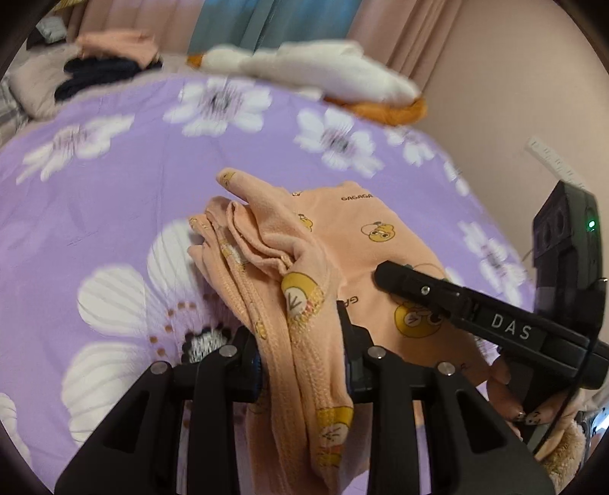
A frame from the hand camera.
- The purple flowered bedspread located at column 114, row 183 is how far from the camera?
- Roughly 21 centimetres.
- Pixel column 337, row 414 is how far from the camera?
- Roughly 7 centimetres.
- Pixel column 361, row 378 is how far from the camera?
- Roughly 7 centimetres.
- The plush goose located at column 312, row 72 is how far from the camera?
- Roughly 52 centimetres.
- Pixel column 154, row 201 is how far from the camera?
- Roughly 21 centimetres.
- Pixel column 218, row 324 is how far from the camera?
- Roughly 15 centimetres.
